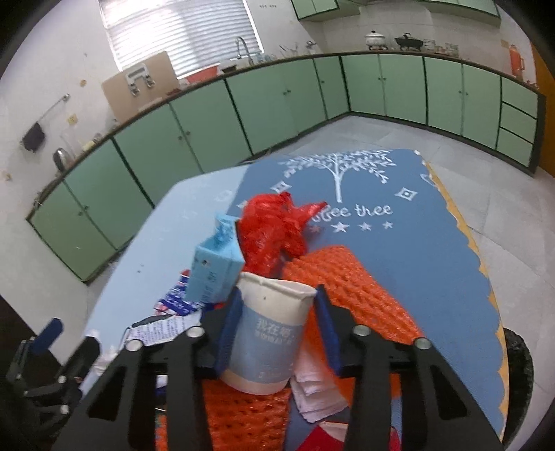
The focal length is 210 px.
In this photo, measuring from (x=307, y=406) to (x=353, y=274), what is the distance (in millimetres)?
98

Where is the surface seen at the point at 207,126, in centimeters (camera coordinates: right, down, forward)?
(-50.4, -79.2, 132.3)

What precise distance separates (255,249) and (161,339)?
0.11 m

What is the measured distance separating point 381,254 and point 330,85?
7.406ft

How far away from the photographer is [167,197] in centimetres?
45.0

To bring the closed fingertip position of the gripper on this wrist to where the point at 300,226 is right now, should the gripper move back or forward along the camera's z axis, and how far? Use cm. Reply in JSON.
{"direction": "forward", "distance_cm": 8.6}

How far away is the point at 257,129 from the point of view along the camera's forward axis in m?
1.57

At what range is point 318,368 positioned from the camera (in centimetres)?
11.4

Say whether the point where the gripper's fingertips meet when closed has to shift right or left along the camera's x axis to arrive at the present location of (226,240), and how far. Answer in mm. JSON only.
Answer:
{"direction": "left", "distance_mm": 40}

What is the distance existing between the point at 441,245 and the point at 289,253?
0.556ft

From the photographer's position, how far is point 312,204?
22.8cm

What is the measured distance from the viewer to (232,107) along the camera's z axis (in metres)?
1.35

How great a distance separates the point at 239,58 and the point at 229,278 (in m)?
2.06

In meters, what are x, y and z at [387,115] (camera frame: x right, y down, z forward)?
(1.143, -1.266, 1.739)

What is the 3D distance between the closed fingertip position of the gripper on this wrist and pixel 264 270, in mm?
53

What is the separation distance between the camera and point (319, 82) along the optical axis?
165.8cm

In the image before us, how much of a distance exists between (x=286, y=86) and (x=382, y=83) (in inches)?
39.00

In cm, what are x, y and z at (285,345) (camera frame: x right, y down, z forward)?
(0.4, 5.8, 10.3)

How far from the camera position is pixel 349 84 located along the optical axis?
182.6 cm

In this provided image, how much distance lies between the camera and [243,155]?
161.8cm

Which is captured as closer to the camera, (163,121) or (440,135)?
(163,121)

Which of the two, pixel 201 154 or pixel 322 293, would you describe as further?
pixel 201 154

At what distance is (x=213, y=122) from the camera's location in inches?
52.55

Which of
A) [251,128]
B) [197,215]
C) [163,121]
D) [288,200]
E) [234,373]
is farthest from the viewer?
[251,128]

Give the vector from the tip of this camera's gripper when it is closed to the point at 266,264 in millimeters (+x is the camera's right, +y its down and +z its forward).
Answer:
(-11, -12, 55)

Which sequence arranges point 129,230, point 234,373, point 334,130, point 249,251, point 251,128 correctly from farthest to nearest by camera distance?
point 334,130
point 251,128
point 129,230
point 249,251
point 234,373
